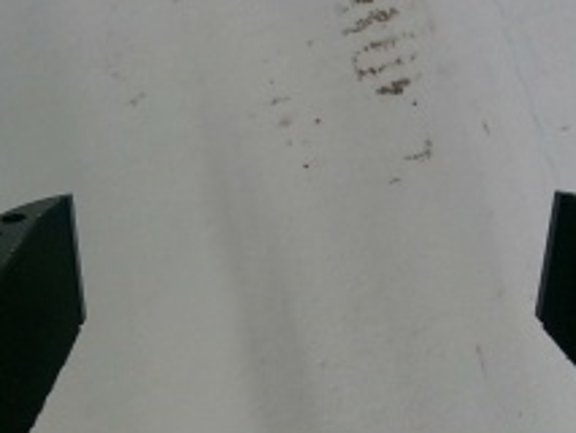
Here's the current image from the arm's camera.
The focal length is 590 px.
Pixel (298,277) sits 0.266 metres from the camera.
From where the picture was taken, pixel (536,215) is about 0.283 metres away.
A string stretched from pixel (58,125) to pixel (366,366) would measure 0.175 metres.
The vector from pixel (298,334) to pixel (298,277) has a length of 0.025 metres.
